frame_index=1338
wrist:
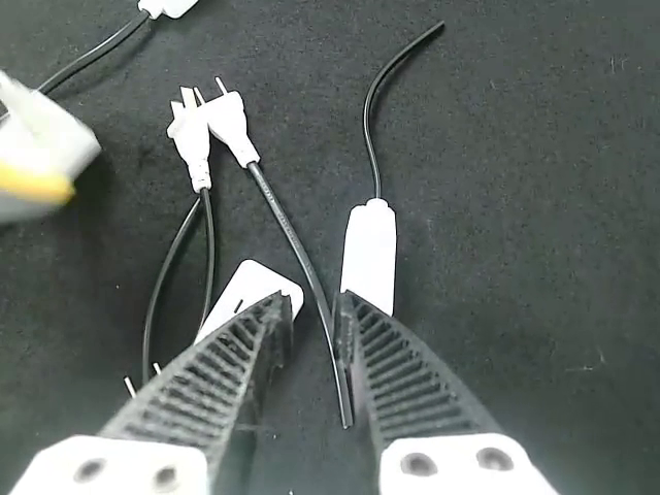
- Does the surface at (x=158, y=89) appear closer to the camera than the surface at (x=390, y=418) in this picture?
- nope
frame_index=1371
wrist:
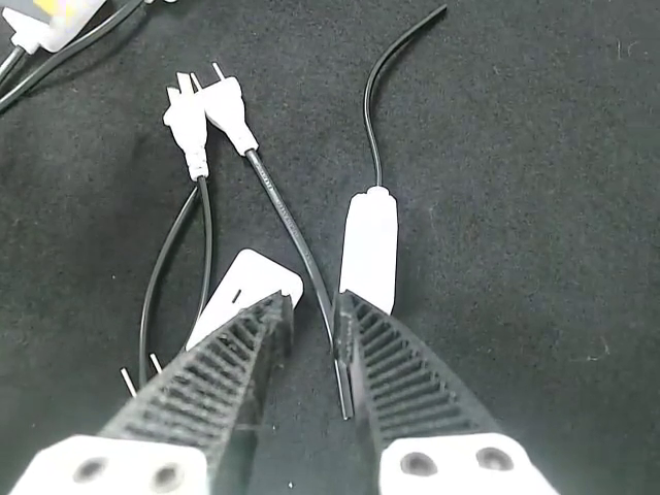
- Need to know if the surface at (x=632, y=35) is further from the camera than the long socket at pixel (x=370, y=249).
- yep
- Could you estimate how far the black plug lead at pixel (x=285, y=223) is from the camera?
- 212 mm
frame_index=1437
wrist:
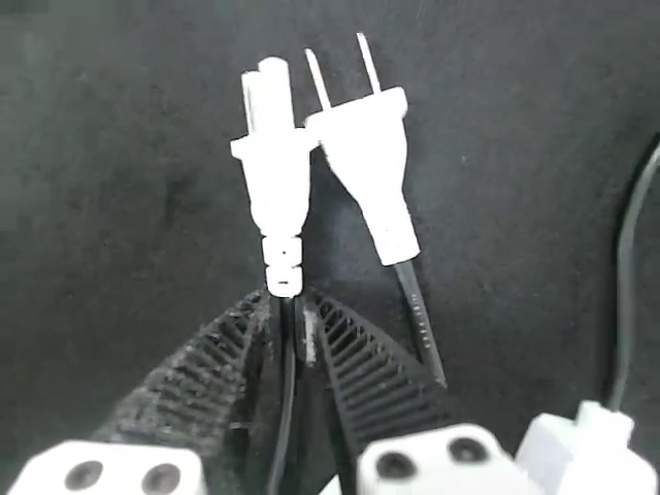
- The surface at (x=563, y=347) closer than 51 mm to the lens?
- nope
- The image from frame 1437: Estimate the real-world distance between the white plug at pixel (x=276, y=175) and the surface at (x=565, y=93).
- 77 mm
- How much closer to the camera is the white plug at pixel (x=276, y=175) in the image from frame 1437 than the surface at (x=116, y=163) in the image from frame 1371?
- 120 mm
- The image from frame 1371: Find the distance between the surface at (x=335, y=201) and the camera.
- 217 mm
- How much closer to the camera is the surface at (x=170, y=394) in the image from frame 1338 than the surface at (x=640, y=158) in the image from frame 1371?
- 125 mm
